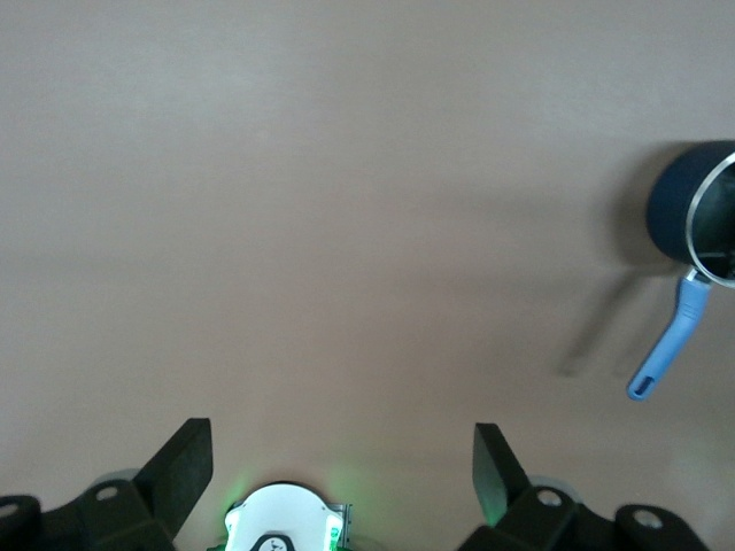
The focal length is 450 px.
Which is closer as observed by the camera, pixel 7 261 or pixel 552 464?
pixel 7 261

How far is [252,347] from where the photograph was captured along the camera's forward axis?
629 mm

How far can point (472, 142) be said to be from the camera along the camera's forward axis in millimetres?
550

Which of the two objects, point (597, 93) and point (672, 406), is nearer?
point (597, 93)

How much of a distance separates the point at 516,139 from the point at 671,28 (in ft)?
0.690

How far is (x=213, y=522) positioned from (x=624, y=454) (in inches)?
26.43

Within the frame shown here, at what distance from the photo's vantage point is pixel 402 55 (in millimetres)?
518

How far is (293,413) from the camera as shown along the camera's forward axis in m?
0.664

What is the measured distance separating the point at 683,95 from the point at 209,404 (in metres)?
0.752

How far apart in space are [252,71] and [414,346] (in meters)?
0.410

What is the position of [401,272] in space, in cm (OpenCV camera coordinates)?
(4.1, -1.0, 59.9)

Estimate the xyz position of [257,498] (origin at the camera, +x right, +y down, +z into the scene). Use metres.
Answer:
(-0.176, 0.340, 0.688)

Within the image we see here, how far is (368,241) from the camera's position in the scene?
585 millimetres

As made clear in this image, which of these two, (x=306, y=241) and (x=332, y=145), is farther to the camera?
(x=306, y=241)

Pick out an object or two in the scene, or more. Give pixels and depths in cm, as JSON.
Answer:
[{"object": "pot", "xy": [678, 211], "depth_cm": 51.1}]

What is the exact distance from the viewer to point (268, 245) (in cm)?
58.3

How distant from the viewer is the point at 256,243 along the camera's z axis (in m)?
0.582

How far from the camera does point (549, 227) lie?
58.4cm
